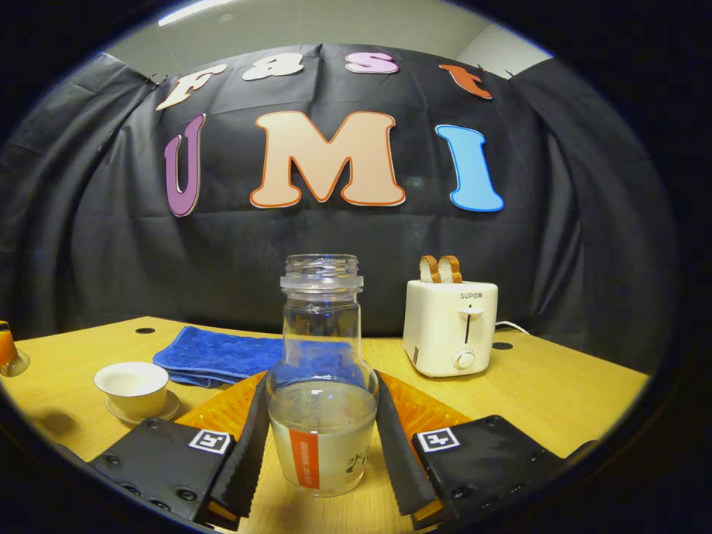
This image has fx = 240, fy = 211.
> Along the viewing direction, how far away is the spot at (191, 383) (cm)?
23.5 cm
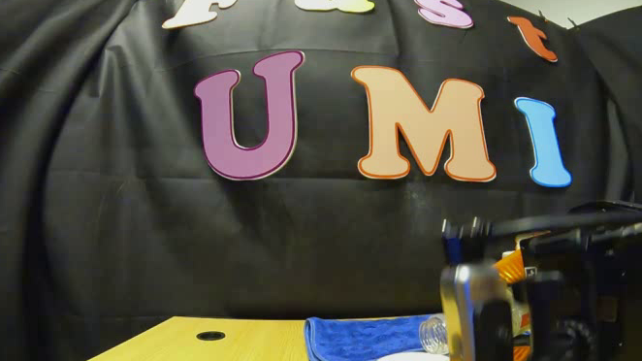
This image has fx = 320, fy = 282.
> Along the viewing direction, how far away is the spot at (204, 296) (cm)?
59.8 cm
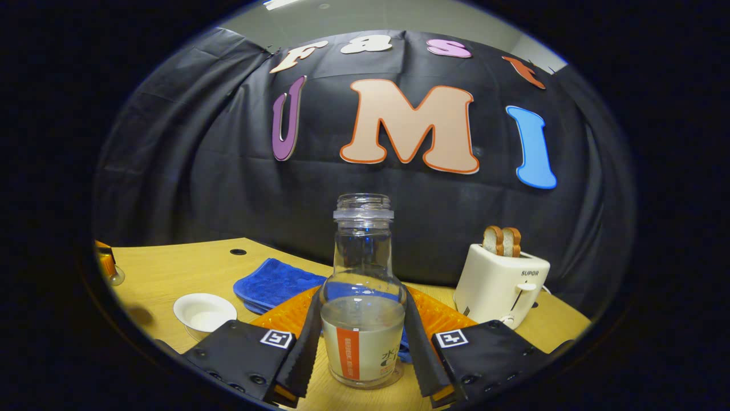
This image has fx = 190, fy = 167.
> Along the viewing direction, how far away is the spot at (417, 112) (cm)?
40.2 cm
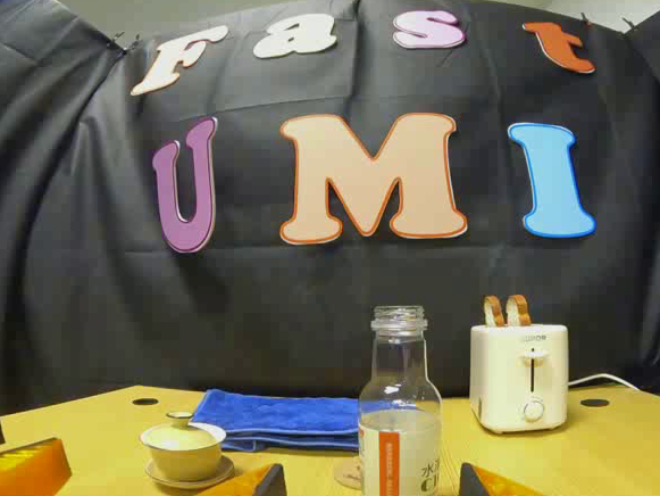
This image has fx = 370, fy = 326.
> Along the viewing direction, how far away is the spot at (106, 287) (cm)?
78.0 cm
